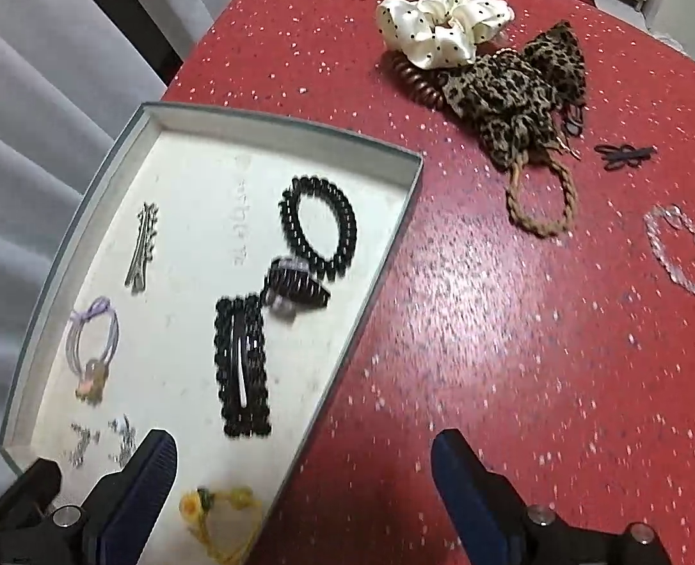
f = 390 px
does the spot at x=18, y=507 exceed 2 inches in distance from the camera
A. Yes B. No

A

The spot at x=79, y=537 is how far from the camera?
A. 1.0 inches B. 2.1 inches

B

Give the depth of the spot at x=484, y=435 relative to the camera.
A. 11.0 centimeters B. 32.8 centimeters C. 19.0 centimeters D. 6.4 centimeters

C

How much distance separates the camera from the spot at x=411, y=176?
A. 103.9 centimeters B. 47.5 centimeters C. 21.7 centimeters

C

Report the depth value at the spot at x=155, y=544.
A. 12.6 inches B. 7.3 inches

B

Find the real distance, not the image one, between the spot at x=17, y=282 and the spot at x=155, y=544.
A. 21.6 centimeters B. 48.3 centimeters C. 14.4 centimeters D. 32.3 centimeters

D

